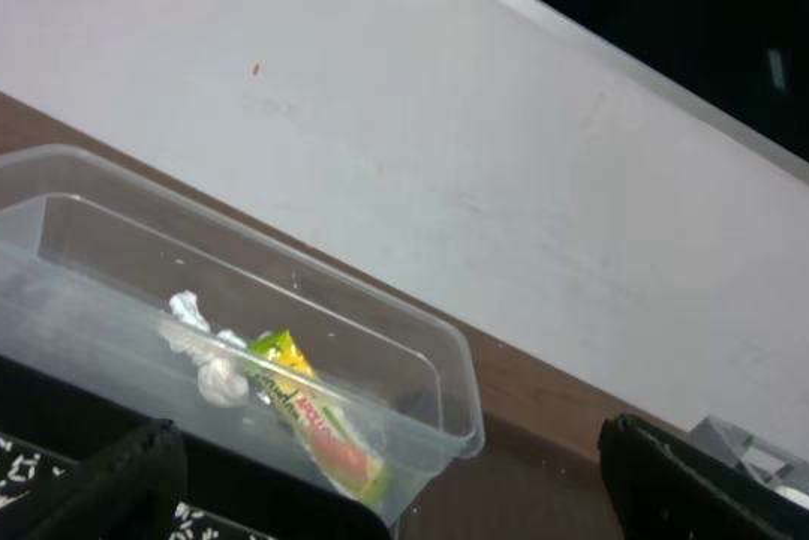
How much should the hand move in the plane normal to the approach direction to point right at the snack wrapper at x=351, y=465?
left: 2.0 cm; down: 14.4 cm

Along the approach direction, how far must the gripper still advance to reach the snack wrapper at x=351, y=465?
12.4 cm

